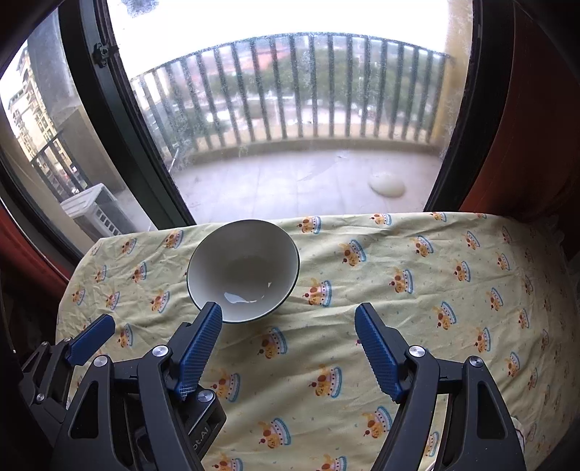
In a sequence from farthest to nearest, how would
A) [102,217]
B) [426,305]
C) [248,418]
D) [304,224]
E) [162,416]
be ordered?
[102,217]
[304,224]
[426,305]
[248,418]
[162,416]

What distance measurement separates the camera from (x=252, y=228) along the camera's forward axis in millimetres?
271

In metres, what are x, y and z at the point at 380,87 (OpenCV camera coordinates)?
(0.181, -0.318, 0.327)

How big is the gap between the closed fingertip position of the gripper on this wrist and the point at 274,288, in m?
0.122

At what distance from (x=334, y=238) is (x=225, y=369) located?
0.234 metres

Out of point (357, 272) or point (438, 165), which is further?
point (438, 165)

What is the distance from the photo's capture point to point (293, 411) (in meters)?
0.200

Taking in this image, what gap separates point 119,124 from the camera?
301 mm

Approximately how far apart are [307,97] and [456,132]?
1.175ft

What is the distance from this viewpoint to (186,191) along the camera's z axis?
0.553 m

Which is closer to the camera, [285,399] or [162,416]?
[162,416]

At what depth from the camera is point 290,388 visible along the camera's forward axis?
0.710 ft

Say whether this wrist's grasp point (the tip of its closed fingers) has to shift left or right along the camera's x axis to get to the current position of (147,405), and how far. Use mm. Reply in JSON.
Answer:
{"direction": "left", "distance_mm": 44}

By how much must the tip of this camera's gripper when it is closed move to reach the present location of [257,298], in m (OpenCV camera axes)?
(-0.038, 0.023, 0.130)

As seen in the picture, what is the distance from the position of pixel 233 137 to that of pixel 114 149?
27.3 cm

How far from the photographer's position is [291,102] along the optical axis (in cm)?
37.3

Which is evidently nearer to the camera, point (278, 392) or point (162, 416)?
point (162, 416)

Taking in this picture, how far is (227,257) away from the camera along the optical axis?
10.78 inches

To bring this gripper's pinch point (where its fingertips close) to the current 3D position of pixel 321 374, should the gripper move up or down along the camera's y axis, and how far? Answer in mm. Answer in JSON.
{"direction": "down", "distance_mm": 107}

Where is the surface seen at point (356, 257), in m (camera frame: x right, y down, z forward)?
(0.097, 0.012, 0.307)

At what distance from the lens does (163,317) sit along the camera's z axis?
0.900ft

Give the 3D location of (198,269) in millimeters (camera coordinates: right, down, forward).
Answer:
(-106, 24, 249)

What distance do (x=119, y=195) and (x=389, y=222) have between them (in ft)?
7.748

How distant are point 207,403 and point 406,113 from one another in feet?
1.777

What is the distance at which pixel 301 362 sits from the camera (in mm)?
234

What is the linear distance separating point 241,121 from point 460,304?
513 mm

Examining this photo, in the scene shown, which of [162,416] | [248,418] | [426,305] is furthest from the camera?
[426,305]
